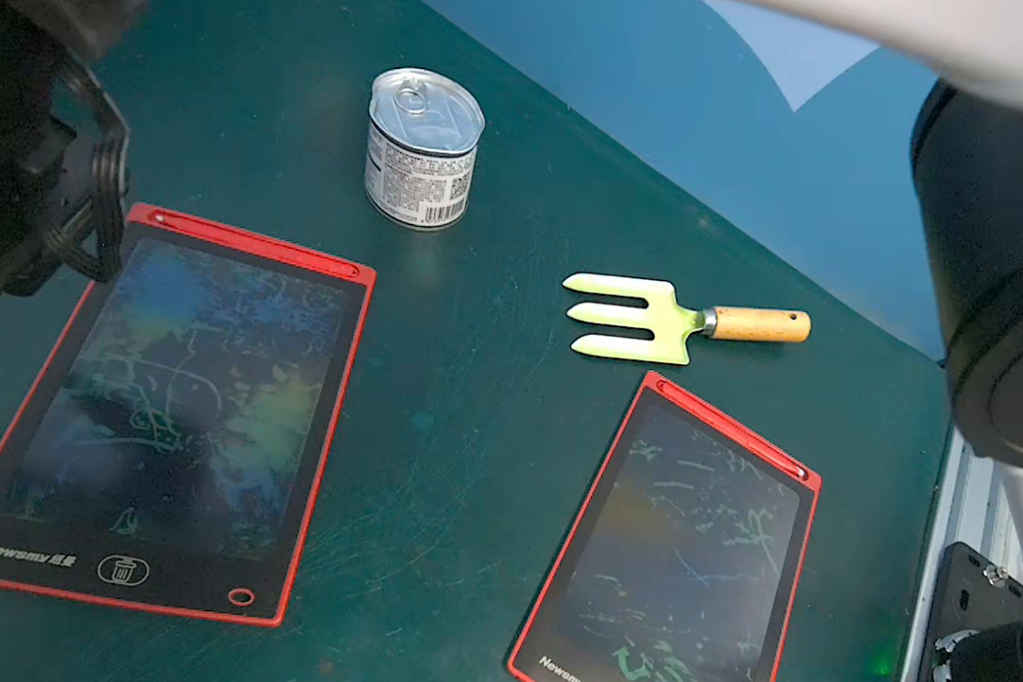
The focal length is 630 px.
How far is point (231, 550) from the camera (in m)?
0.31
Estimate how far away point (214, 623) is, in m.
0.29
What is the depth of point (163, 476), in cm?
31.4
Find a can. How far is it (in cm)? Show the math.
Pixel: (427, 120)
Edge pixels: (367, 140), (475, 157)
Size in the image = √((475 - 367)² + (157 - 140)²) = 109 px
True size ≈ 6.7 cm
Depth = focal length × true size / size in the image = 630 × 6.7 / 109 = 38.7 cm
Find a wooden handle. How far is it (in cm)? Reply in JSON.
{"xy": [774, 325], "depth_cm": 48.1}
